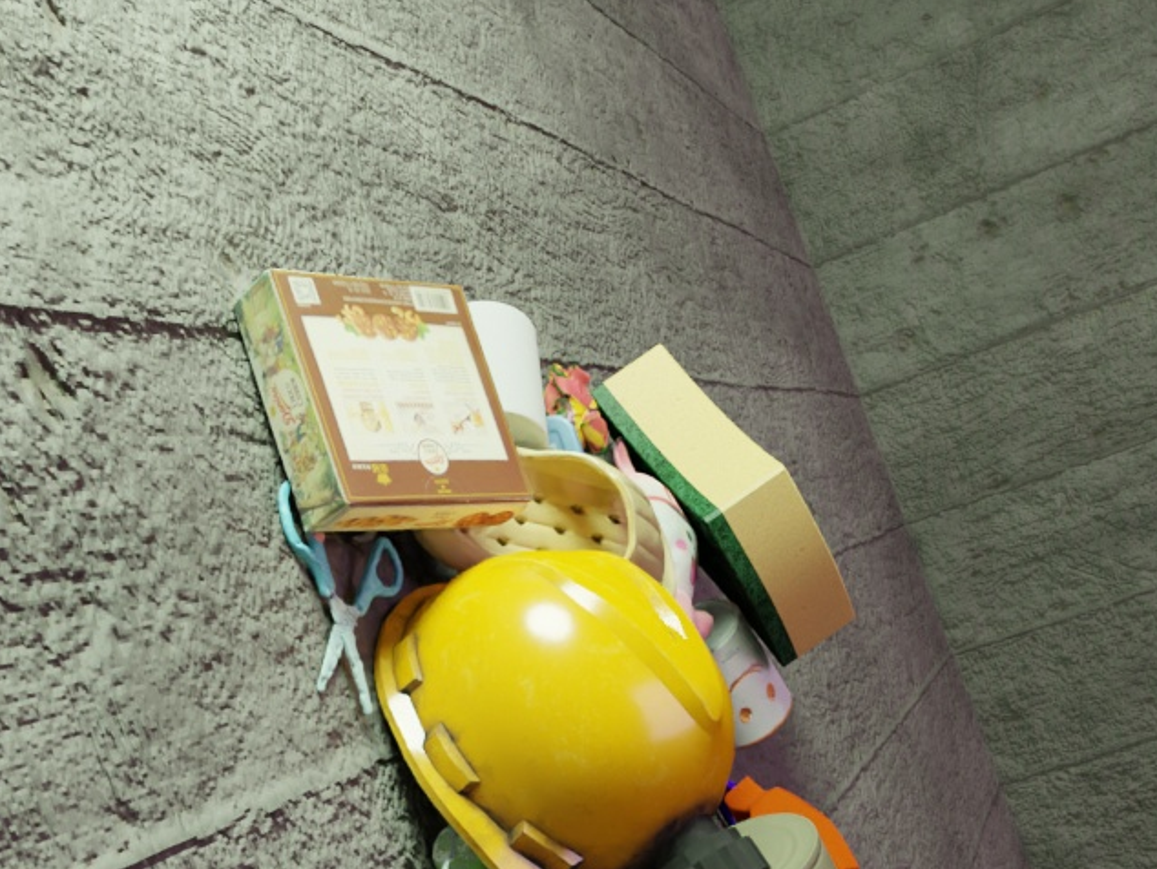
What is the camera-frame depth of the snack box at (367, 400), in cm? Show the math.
Opposite edges: (243, 295), (524, 506)
Real size across the line of sight ~ 19.9 cm
Size in the image = sqrt((524 - 243)**2 + (506 - 295)**2) = 351 px
Focal length ~ 1670 px
Depth = focal length * real size / size in the image = 1670 * 19.9 / 351 = 94.7 cm
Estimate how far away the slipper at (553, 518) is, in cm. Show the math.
Opposite edges: (415, 536), (668, 550)
Real size across the line of sight ~ 16.3 cm
Size in the image = sqrt((668 - 415)**2 + (550 - 536)**2) = 253 px
Depth = focal length * real size / size in the image = 1670 * 16.3 / 253 = 107.6 cm
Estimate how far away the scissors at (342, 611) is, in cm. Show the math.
Opposite edges: (280, 483), (326, 691)
Real size across the line of sight ~ 11.8 cm
Size in the image = sqrt((326 - 280)**2 + (691 - 483)**2) = 213 px
Depth = focal length * real size / size in the image = 1670 * 11.8 / 213 = 92.5 cm
